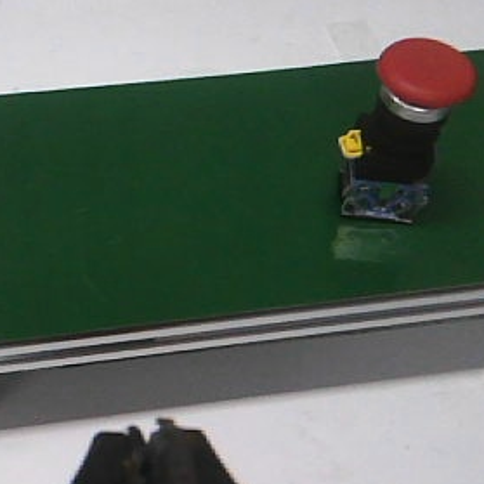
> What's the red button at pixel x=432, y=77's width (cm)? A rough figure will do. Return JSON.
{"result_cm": 4}
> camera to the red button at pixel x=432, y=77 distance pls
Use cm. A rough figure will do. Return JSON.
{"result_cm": 35}
